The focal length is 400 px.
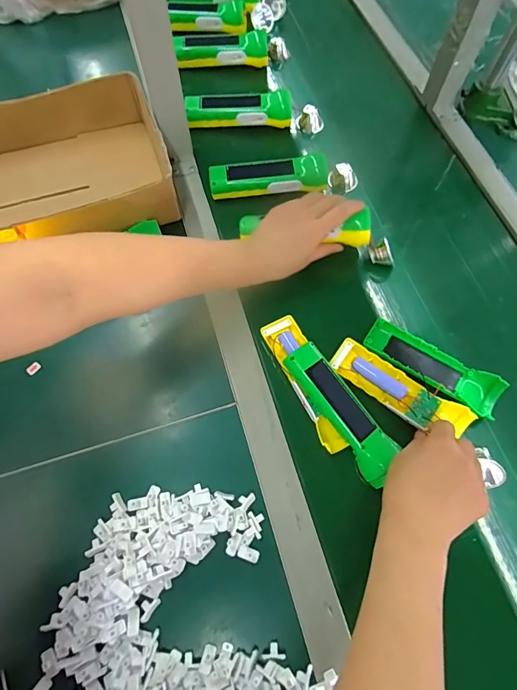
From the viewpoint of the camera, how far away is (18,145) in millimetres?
573

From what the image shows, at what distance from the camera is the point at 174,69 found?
0.509m

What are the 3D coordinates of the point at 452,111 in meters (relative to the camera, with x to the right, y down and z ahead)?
(0.314, -0.378, 0.611)

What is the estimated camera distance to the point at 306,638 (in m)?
0.367

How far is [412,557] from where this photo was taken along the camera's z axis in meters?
0.297

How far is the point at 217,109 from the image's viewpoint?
584 mm

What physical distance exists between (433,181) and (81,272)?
2.347ft

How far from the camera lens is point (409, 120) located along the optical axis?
0.705m

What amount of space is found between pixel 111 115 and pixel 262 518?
0.567 metres

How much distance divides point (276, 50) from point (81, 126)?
359mm

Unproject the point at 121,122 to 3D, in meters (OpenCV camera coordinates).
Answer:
(-0.197, -0.326, 0.582)

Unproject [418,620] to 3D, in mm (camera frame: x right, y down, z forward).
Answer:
(107, 182, 265)

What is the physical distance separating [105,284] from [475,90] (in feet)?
2.088

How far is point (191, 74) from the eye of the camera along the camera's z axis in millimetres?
675

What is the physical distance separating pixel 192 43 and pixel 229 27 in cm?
8.9

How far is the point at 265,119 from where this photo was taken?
1.953ft

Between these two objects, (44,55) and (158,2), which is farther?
(44,55)

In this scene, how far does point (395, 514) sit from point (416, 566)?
0.040 m

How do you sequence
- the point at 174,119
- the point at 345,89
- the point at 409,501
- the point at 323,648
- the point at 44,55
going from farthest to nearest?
1. the point at 345,89
2. the point at 44,55
3. the point at 174,119
4. the point at 323,648
5. the point at 409,501

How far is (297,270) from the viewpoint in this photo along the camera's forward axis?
1.548ft

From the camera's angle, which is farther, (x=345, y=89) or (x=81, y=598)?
(x=345, y=89)

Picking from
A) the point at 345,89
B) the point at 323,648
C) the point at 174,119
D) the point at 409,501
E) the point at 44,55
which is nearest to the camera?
the point at 409,501
